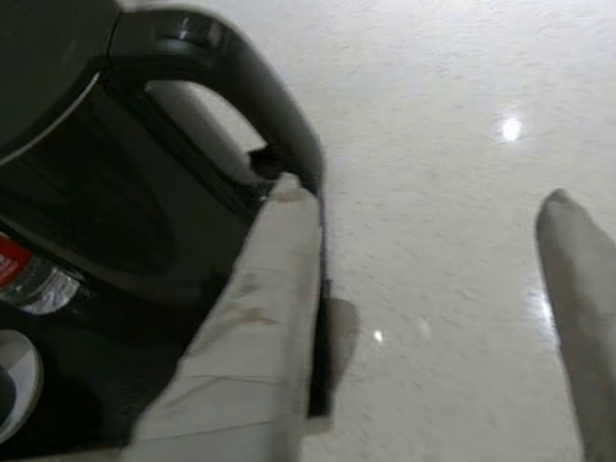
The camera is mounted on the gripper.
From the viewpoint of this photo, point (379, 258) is 421 millimeters away.
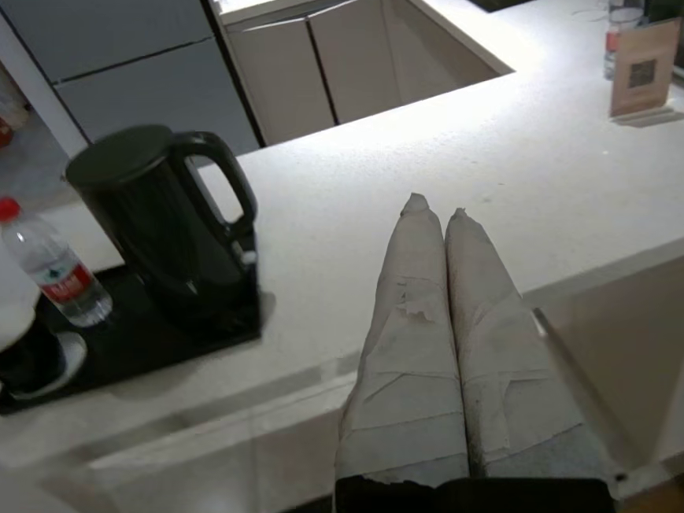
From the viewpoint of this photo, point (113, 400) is 654 millimeters away.
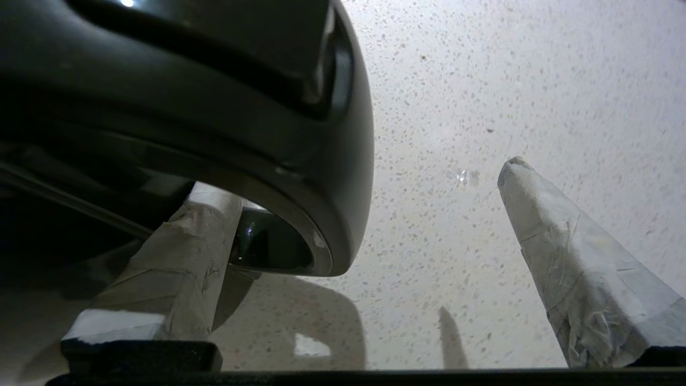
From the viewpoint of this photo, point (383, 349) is 211 millimeters away.
